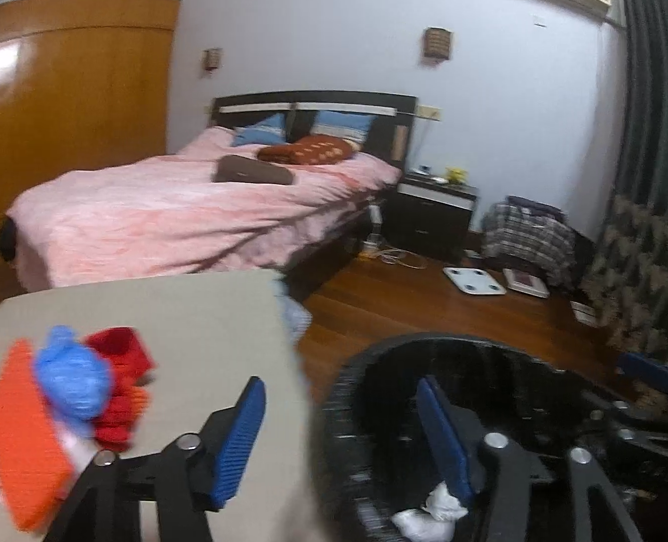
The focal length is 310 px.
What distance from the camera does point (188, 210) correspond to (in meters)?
0.76

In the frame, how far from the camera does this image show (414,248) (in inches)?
75.15

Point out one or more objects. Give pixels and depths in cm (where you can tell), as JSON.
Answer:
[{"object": "red cloth", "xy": [122, 378], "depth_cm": 21.7}, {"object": "beige table", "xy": [201, 321], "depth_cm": 36.4}, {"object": "blue bag", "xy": [72, 379]}]

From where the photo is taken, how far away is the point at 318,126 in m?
2.04

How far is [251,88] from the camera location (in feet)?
7.75

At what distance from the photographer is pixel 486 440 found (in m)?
0.07

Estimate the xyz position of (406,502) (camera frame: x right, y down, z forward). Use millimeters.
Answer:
(89, 283, 292)

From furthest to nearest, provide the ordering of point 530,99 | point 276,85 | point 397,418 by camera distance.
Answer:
point 276,85, point 530,99, point 397,418

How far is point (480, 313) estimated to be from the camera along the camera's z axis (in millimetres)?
1347

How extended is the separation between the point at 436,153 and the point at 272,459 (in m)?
2.14

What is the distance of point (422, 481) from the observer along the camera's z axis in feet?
1.00

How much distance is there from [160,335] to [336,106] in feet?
7.17

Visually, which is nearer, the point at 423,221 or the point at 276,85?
the point at 423,221

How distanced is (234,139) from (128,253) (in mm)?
1917

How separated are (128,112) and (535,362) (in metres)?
3.70

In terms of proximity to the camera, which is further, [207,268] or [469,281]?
[469,281]

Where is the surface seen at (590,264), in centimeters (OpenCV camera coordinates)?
(167.2, -9.1, 149.7)

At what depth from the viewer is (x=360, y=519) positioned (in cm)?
13.6
